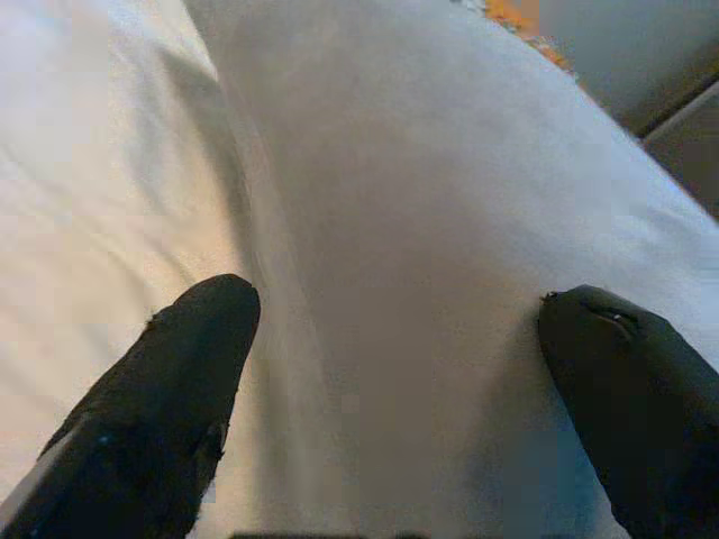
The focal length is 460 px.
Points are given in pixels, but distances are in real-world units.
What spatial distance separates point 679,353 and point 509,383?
34mm

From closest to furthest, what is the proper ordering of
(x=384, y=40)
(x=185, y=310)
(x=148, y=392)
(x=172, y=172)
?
(x=148, y=392), (x=185, y=310), (x=384, y=40), (x=172, y=172)

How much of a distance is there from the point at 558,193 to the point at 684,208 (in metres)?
0.050

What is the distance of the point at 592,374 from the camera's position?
8.2 centimetres

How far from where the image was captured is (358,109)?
0.161 m

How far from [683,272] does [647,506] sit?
7.8 cm

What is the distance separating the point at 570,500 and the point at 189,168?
23.9 cm

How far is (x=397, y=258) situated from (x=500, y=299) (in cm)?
2.9

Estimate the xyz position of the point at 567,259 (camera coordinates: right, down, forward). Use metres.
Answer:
(0.051, -0.003, 0.113)

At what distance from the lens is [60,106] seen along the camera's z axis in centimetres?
22.8

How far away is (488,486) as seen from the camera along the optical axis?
90 millimetres

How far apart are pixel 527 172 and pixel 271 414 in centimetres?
14.0

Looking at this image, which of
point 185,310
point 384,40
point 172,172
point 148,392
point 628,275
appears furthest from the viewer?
point 172,172

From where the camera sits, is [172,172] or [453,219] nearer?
[453,219]

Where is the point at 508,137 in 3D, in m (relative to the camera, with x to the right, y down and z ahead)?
(0.045, -0.042, 0.143)

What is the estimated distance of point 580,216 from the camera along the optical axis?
125mm

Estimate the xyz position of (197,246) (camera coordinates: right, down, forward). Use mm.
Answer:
(-84, -12, 227)

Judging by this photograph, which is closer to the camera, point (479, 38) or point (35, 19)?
point (479, 38)

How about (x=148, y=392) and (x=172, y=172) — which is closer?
(x=148, y=392)

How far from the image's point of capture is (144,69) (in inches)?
10.95

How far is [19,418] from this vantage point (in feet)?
0.491

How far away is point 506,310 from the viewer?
0.338 ft

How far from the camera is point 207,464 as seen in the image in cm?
7.4
